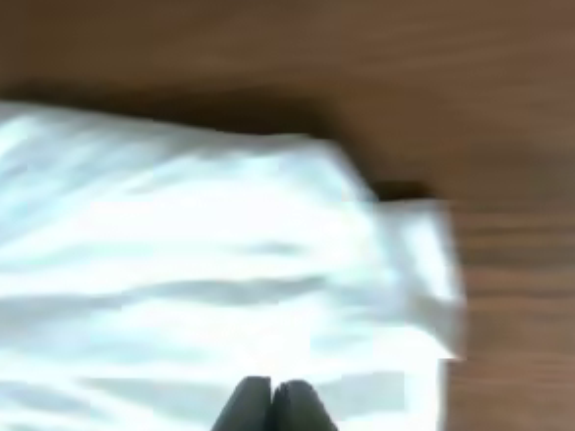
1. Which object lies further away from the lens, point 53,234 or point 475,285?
point 53,234
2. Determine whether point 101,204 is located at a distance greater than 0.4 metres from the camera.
No
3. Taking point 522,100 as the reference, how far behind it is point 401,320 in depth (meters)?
0.035
